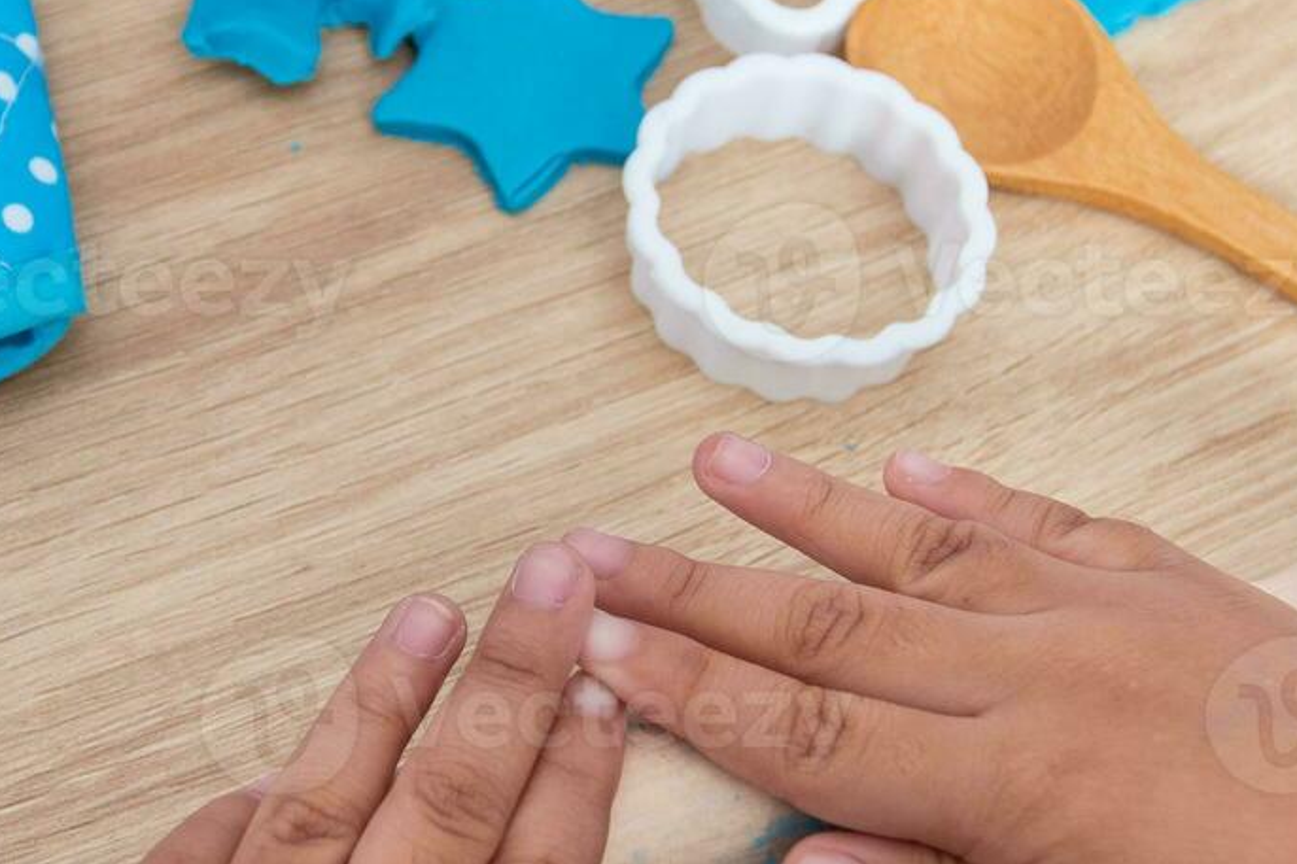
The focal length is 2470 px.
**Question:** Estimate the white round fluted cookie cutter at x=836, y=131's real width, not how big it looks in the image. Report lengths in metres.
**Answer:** about 0.058 metres

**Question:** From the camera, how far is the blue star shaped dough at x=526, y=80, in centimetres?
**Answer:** about 40.6 centimetres

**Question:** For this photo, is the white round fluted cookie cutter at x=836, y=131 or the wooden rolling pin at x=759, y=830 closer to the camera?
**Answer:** the wooden rolling pin

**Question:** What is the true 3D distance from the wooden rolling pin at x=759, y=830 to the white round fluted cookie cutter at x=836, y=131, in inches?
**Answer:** about 5.2 inches

